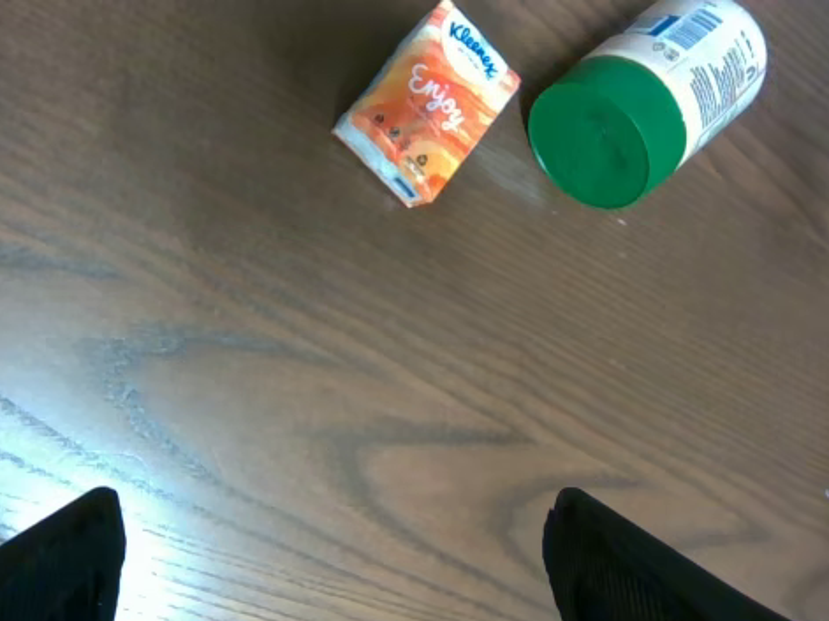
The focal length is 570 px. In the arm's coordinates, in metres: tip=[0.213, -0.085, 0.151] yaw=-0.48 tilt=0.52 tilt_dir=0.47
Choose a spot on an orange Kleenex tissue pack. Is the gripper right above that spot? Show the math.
Orange Kleenex tissue pack: at (416, 124)
Going straight down, the gripper lands at: (211, 379)
Error right in the image: about 0.080 m
Error up in the image: about 0.109 m
Image right, in the arm's axes = (cos(yaw), sin(yaw)) = (cos(-0.48), sin(-0.48)) = (0.887, -0.462)
Image up, in the arm's axes = (-sin(yaw), cos(yaw)) = (0.462, 0.887)
Move = error right * image right + error up * image up = 0.080 * (0.887, -0.462) + 0.109 * (0.462, 0.887) = (0.121, 0.060) m
Goal = tip + move = (0.213, -0.085) + (0.121, 0.060) = (0.334, -0.025) m
Length of the move = sqrt(0.121^2 + 0.060^2) = 0.135 m
Lined up (within 0.02 m)? 0.135 >= 0.02, so no
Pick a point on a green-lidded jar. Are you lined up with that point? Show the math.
Green-lidded jar: at (653, 94)
Going straight down, the gripper lands at: (211, 379)
Error right in the image: about 0.169 m
Error up in the image: about 0.121 m
Image right, in the arm's axes = (cos(yaw), sin(yaw)) = (cos(-0.48), sin(-0.48)) = (0.887, -0.462)
Image up, in the arm's axes = (-sin(yaw), cos(yaw)) = (0.462, 0.887)
Move = error right * image right + error up * image up = 0.169 * (0.887, -0.462) + 0.121 * (0.462, 0.887) = (0.206, 0.029) m
Goal = tip + move = (0.213, -0.085) + (0.206, 0.029) = (0.419, -0.056) m
Length of the move = sqrt(0.206^2 + 0.029^2) = 0.208 m
Lined up (within 0.02 m)? 0.208 >= 0.02, so no
